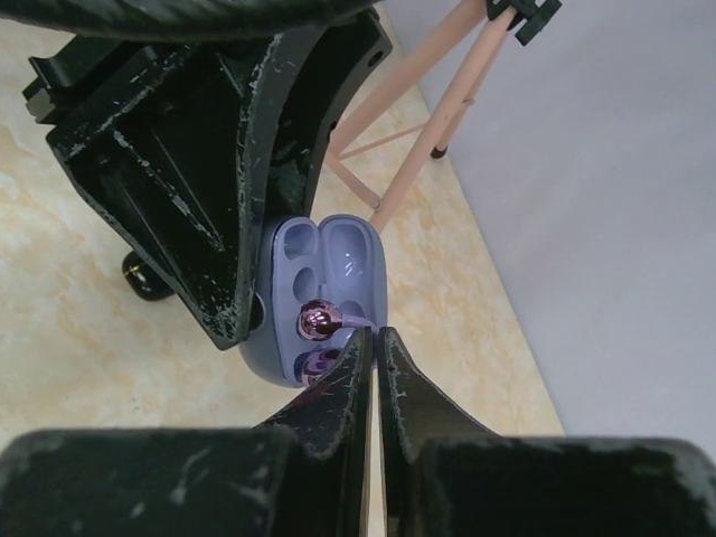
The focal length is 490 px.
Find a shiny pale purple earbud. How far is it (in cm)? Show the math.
Position in the image: (321, 319)
Endpoints: (298, 319), (368, 319)
Size in the image = 368 - 298 = 70 px
Actual size ≈ 2.5 cm
Distance = focal length × actual size / size in the image = 490 × 2.5 / 70 = 17.5 cm
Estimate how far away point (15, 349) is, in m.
0.322
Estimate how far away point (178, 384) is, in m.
0.375
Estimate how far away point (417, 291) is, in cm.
54.3
